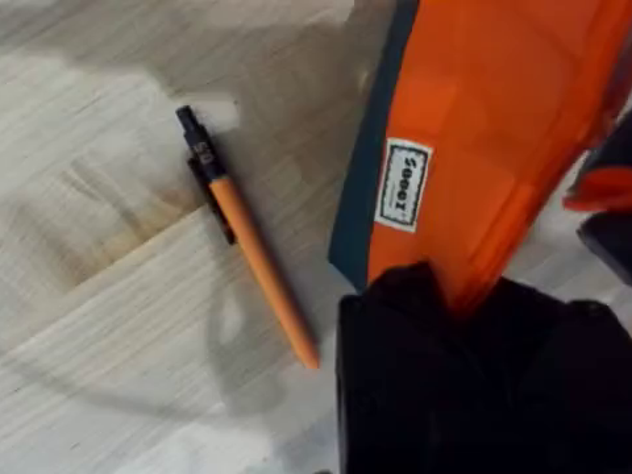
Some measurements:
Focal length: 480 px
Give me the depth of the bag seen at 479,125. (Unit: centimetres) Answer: Roughly 16.9 centimetres
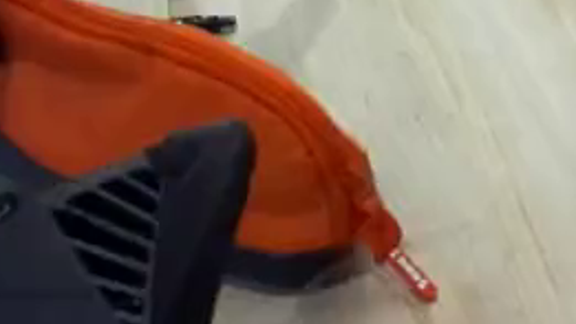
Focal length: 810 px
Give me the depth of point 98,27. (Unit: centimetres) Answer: Roughly 36.5 centimetres
